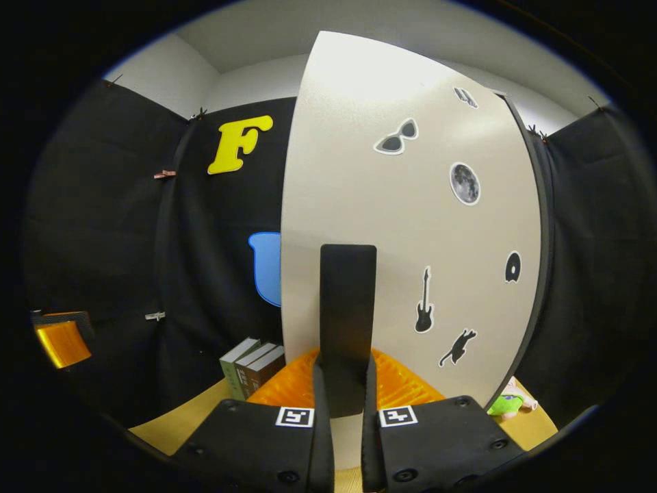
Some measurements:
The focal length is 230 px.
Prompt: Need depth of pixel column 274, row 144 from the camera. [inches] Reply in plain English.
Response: The distance between the lens and pixel column 274, row 144 is 21.5 in.

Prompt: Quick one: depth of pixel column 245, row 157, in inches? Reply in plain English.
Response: In camera coordinates, pixel column 245, row 157 has a depth of 22.2 in.

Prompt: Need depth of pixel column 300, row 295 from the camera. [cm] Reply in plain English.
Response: From the lens, pixel column 300, row 295 is about 13.5 cm away.

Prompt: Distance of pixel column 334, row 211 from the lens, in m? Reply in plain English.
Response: Relative to the camera, pixel column 334, row 211 sits at a depth of 0.141 m.

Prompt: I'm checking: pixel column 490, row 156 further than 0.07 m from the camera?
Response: yes

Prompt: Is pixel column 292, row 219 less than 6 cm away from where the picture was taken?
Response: no

